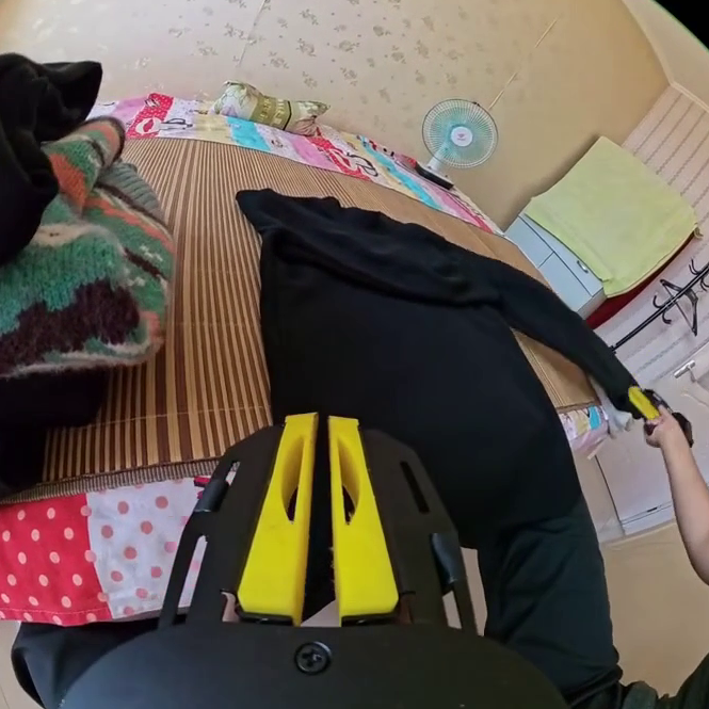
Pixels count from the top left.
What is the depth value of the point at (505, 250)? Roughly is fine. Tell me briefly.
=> Close to 1450 mm.
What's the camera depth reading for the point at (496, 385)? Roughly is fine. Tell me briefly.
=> It's 558 mm away.
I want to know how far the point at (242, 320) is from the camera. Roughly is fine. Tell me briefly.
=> Approximately 390 mm.
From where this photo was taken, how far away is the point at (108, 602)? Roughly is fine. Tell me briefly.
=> I'd estimate 142 mm.
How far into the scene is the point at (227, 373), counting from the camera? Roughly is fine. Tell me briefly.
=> Estimated at 325 mm.
